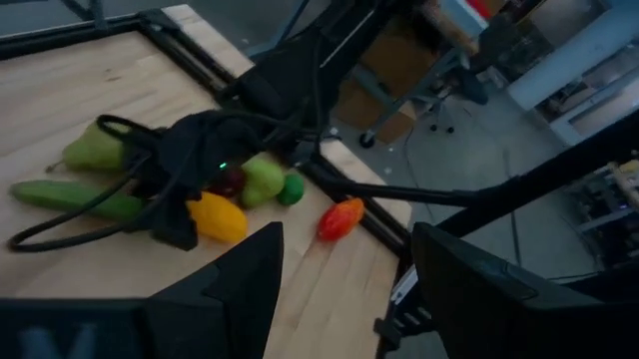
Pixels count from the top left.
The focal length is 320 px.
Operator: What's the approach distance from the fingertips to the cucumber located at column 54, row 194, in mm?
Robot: Approximately 253 mm.
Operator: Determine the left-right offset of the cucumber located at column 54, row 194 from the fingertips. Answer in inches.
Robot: 12.9 in left.
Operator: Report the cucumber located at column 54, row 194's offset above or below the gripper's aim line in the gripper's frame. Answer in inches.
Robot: 3.5 in down.
